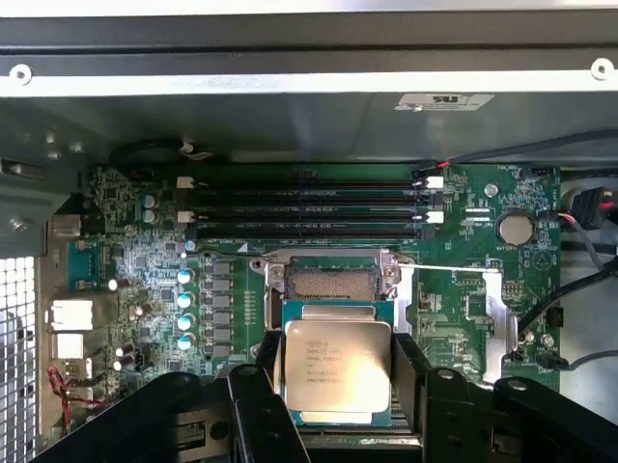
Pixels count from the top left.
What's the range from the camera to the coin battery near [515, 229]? It's 23.6 centimeters away.
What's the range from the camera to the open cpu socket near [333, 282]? It's 23.8 centimeters away.
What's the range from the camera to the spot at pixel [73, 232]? It's 22.3 centimeters away.
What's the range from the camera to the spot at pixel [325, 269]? It's 24.1 centimeters away.
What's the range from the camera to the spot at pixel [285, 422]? It's 8.0 centimeters away.
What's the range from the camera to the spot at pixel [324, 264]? It's 24.3 centimeters away.
